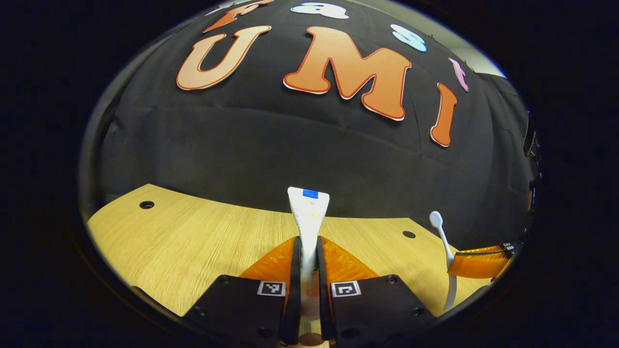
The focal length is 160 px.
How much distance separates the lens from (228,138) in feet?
1.19

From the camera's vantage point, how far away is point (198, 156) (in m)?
0.36

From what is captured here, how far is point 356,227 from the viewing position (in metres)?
0.43

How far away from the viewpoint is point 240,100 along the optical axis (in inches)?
13.07

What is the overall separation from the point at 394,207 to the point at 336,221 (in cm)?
24.0

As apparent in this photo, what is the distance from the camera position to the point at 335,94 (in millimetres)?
361

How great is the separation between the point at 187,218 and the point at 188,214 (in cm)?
2.3

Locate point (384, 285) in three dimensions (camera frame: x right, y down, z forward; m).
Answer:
(0.039, 0.064, 0.055)

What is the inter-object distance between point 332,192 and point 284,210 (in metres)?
0.16

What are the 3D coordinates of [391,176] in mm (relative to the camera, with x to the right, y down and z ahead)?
(276, -7, 468)

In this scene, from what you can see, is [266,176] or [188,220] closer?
[188,220]

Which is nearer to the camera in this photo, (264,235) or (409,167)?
(264,235)

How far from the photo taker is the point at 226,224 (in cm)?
32.6

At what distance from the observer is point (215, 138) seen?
35.5cm

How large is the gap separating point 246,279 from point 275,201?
38.5 cm

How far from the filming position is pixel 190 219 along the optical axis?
0.954ft

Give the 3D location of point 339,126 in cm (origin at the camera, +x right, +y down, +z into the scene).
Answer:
(8.3, -16.0, 39.5)

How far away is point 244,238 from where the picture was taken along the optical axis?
0.30 metres

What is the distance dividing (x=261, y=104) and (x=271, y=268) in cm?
39.9

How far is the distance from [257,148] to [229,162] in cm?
9.1
